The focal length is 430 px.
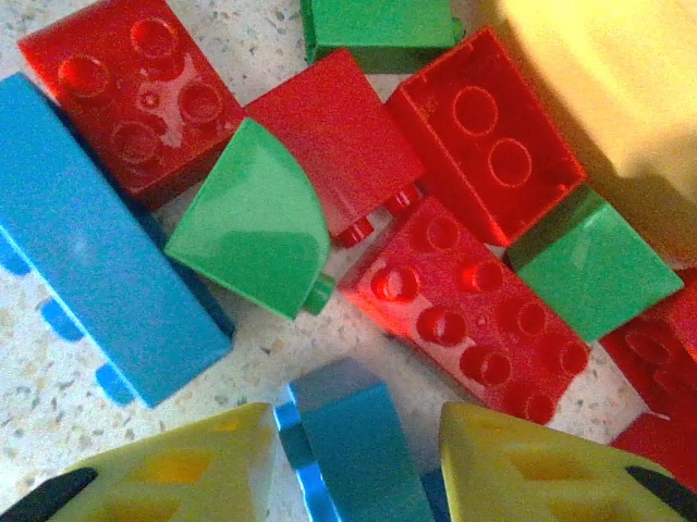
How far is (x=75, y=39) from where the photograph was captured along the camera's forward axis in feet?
0.30

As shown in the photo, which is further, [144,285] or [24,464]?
[24,464]

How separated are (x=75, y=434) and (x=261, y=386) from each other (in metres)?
0.05

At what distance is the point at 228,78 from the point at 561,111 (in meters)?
0.09

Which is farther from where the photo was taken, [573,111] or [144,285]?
[573,111]

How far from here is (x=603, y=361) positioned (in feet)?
0.46

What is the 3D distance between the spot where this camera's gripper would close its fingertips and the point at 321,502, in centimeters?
2.0

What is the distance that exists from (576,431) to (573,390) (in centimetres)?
1.3

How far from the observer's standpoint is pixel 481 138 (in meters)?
0.11

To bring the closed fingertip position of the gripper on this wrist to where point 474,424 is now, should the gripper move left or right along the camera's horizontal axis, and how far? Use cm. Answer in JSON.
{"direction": "right", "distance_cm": 2.1}

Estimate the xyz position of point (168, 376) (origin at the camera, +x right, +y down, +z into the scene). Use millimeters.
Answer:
(-34, 21, 79)

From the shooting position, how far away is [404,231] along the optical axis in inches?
4.09

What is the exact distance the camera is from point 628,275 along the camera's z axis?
0.11m

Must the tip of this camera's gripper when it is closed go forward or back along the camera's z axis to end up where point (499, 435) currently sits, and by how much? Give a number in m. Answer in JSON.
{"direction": "back", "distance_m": 0.020}

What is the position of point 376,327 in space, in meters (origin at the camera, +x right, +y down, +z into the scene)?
(0.007, 0.018, 0.122)

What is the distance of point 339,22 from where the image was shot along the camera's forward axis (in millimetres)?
107

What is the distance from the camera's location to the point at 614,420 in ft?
0.46

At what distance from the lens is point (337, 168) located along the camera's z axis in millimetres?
105

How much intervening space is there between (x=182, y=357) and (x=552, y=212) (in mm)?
102

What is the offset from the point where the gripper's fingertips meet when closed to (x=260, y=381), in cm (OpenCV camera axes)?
(-2.5, -0.4, 2.1)

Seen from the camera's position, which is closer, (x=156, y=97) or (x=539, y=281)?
(x=156, y=97)

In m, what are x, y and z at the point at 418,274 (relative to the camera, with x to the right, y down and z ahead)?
(0.017, 0.002, 0.103)

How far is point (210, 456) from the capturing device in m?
0.07

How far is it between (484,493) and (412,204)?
0.07 meters

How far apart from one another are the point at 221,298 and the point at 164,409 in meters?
0.03
